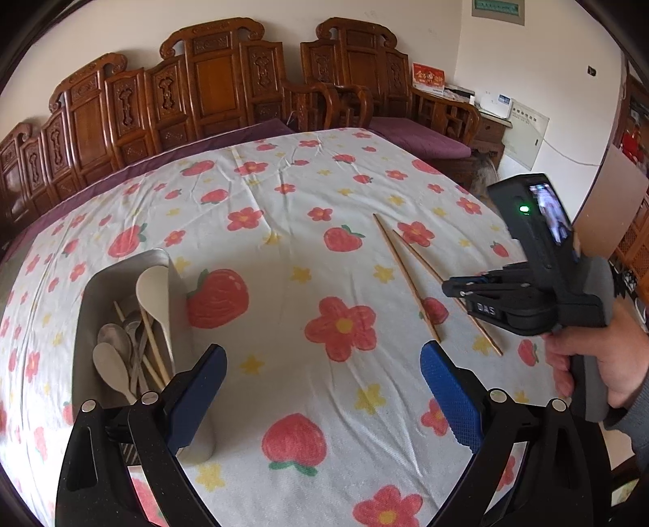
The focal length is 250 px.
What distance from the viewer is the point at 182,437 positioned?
0.205 ft

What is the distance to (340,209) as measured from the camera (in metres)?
0.36

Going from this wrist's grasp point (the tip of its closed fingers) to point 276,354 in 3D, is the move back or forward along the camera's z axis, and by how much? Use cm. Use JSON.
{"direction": "forward", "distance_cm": 8.2}

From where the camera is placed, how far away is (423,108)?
3.817 ft

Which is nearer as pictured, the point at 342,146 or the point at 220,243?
the point at 220,243

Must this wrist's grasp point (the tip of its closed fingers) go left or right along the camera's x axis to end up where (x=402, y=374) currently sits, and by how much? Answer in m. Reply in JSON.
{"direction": "right", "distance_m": 0.070}

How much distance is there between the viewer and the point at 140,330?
20.4 centimetres

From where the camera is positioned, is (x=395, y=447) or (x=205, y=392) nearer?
(x=205, y=392)

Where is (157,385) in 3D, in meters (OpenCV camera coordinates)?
(-0.151, 0.099, 0.174)

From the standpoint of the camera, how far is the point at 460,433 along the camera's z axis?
66 mm

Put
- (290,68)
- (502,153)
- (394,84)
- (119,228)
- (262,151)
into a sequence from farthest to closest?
(502,153) → (394,84) → (290,68) → (262,151) → (119,228)

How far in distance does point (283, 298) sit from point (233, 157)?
0.42 m

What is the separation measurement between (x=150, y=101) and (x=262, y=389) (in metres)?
1.32

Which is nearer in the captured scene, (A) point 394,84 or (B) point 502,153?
(A) point 394,84

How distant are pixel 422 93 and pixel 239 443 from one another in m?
1.68

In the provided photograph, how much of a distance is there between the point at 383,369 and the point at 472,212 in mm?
342

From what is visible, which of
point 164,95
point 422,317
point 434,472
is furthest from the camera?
point 164,95

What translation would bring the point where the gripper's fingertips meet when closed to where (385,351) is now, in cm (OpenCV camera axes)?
(5.6, 3.4, 8.6)

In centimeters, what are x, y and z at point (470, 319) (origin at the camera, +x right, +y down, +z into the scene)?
(16.1, 4.7, 23.8)

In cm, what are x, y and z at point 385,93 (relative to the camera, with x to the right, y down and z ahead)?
(36.9, -108.8, 116.7)

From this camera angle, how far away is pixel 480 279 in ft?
0.69

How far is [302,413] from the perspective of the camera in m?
0.18

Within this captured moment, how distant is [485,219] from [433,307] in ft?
0.82

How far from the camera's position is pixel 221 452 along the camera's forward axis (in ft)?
0.49

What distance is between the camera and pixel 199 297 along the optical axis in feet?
0.81

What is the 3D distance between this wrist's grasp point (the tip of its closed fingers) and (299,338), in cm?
9.8

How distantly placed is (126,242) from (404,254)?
0.42 metres
